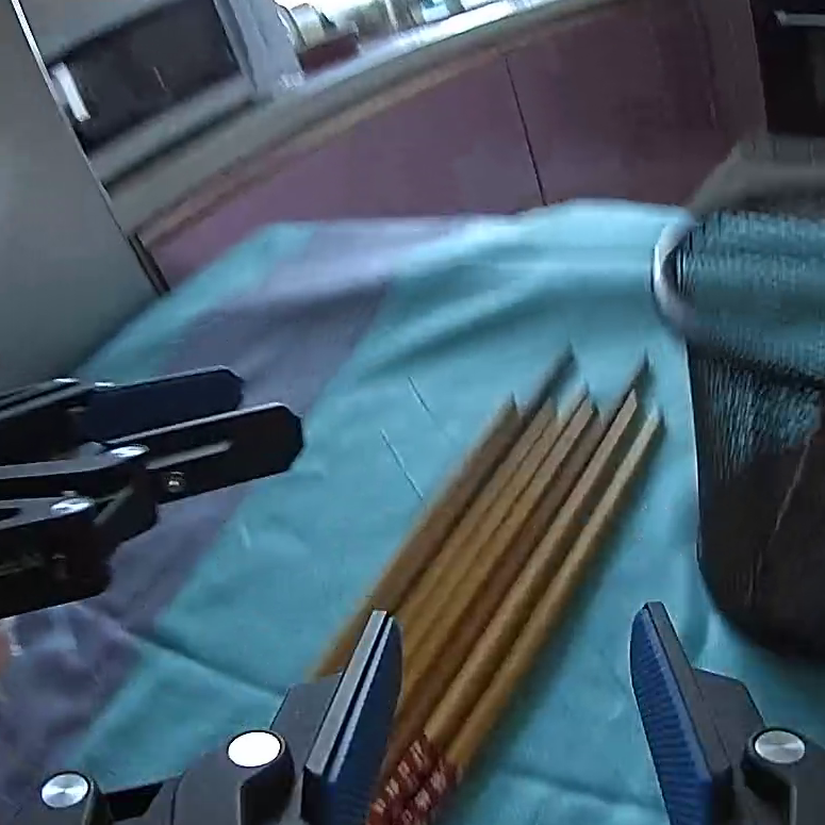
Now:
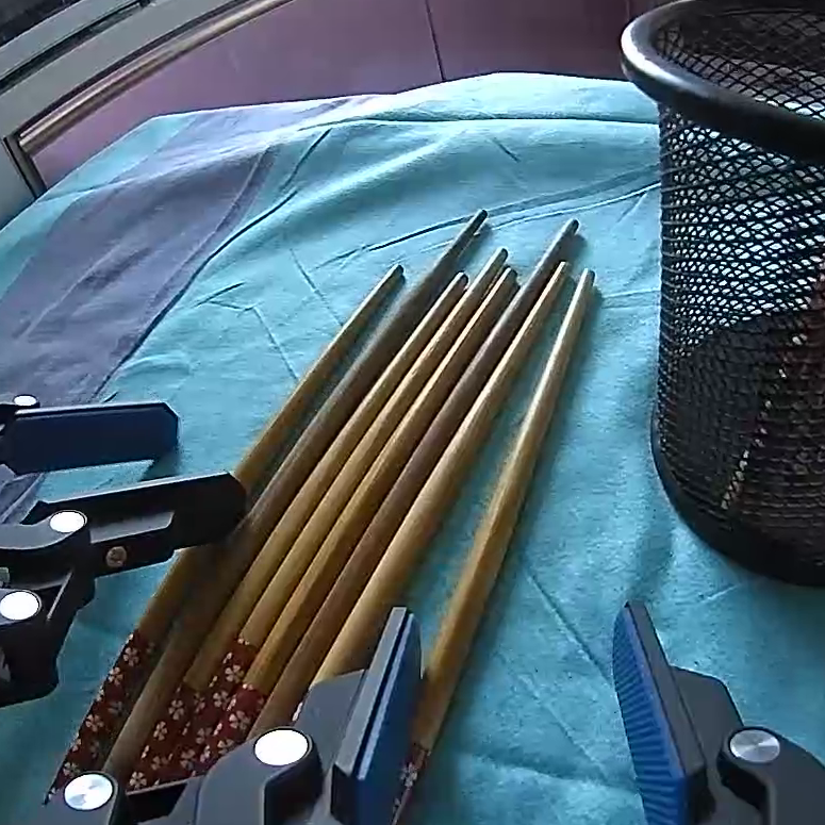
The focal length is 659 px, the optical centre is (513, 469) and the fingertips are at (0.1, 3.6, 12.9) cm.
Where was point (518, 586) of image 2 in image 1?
[584, 658]
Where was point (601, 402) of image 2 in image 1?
[659, 517]
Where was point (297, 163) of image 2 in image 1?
[410, 297]
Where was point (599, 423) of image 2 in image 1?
[657, 534]
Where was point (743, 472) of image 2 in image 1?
[761, 568]
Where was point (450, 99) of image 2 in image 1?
[542, 233]
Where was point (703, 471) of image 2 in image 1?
[731, 570]
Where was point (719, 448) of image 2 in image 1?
[736, 557]
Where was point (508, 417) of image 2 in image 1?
[582, 524]
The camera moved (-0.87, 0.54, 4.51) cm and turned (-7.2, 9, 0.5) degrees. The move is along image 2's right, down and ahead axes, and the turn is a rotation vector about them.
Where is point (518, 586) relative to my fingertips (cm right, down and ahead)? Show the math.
Match in image 1: (584, 658)
Lens distortion: too large to triangulate
Depth by eye: about 13.7 cm
Right of the camera = (x - centre x) * depth / focal length = (518 - 513) * 13.7 / 659 = 0.1 cm
Down from the camera = (y - centre y) * depth / focal length = (586 - 469) * 13.7 / 659 = 2.4 cm
Offset = (right, down, depth) - fingertips = (0.1, 2.4, 13.7) - (0.1, 3.6, 12.9) = (0.0, -1.2, 0.8) cm
Between the fingers? maybe
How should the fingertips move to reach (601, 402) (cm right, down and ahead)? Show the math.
Match in image 1: (659, 517)
Lens distortion: small
Corrected for the turn = (659, 517) rotated by (7.2, -9, -0.5) degrees = (553, 433)
Parallax in x = 553 - 601 = -48 px
Pixels from centre = 553 - 513 = 40 px
Depth = (focal length * move right - pixels from centre * move ahead) / parallax = (659 * (-0.87) - 40 * 4.51) / (-48) = (-573.33 - 180.4) / (-48) = -753.73 / (-48) = 15.7 cm
Right of the camera = (x - centre x) * depth / focal length = (601 - 513) * 15.7 / 659 = 2.1 cm
Down from the camera = (y - centre y) * depth / focal length = (402 - 469) * 15.7 / 659 = -1.6 cm
Offset = (right, down, depth) - fingertips = (2.1, -1.6, 15.7) - (0.1, 3.6, 12.9) = (2.0, -5.2, 2.8) cm
Between the fingers? no
